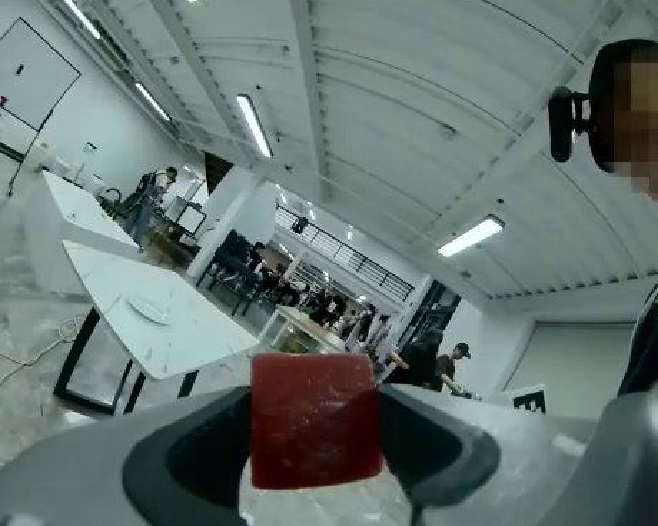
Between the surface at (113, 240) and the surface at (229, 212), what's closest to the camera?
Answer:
the surface at (113, 240)
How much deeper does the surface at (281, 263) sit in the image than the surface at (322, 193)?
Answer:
about 1.01 meters
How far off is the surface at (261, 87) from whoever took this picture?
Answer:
about 2.37 meters
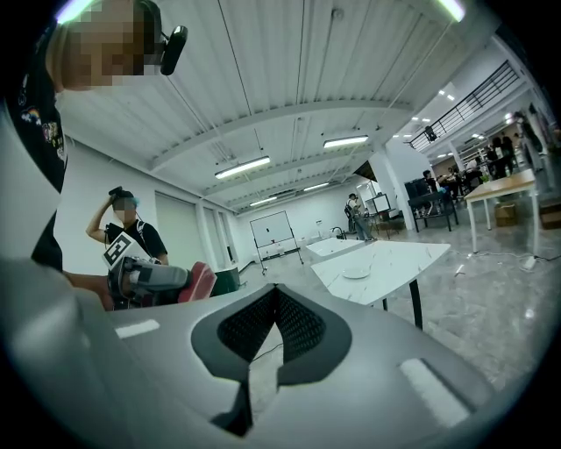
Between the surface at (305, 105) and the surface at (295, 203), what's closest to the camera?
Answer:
the surface at (305, 105)
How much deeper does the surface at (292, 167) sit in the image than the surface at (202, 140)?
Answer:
about 1.98 meters
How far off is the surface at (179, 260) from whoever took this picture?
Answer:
about 2.66 meters
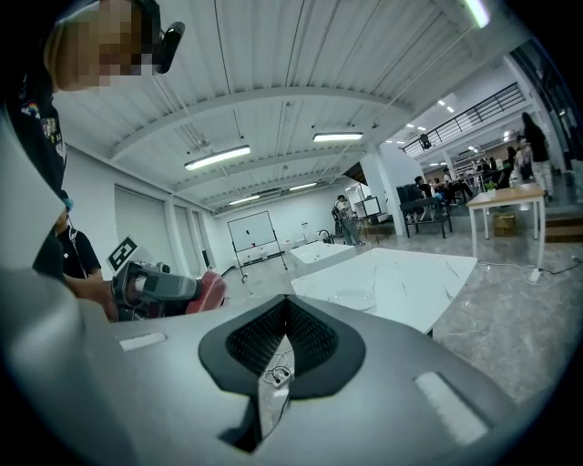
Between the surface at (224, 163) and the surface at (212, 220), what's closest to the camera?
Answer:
the surface at (224, 163)
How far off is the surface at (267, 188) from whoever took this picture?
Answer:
about 4.66 meters
